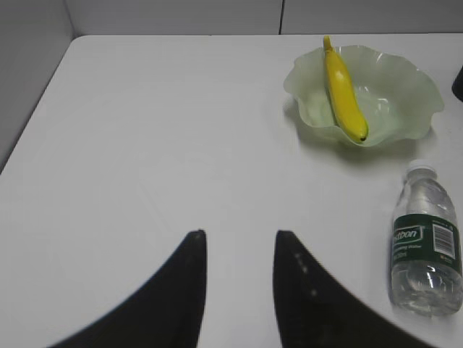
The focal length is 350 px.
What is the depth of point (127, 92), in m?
0.565
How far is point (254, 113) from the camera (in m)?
0.533
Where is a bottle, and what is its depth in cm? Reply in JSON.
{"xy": [427, 284], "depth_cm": 31.2}
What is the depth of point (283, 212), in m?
0.413
